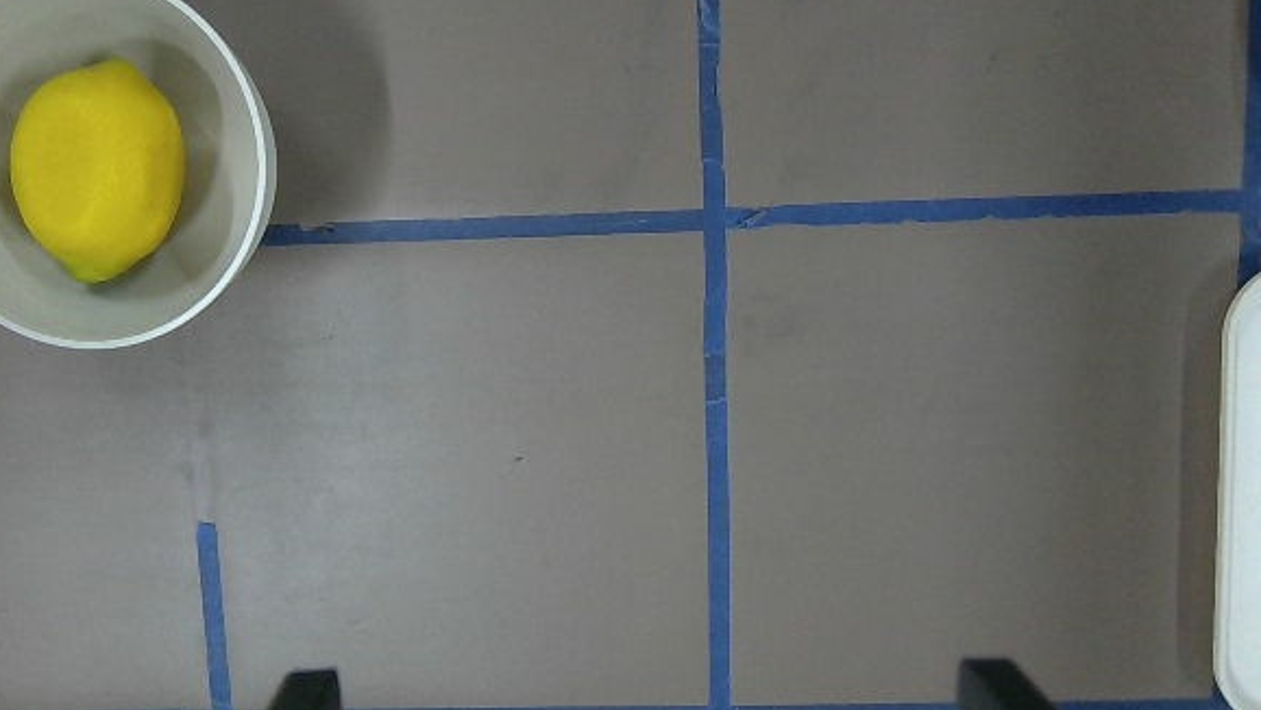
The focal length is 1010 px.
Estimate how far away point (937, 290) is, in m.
0.459
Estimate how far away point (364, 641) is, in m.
0.494
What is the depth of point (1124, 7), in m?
0.438
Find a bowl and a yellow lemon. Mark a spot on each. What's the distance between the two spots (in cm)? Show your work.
Bowl: pixel (38, 22), depth ≈ 41.8 cm
Yellow lemon: pixel (96, 136), depth ≈ 40.9 cm
Difference across the image ≈ 5.7 cm
Depth difference = 41.8 − 40.9 = 0.9 cm
Straight-line distance = √(difference across the image² + depth difference²) = √(5.7² + 0.9²) = 5.8 cm
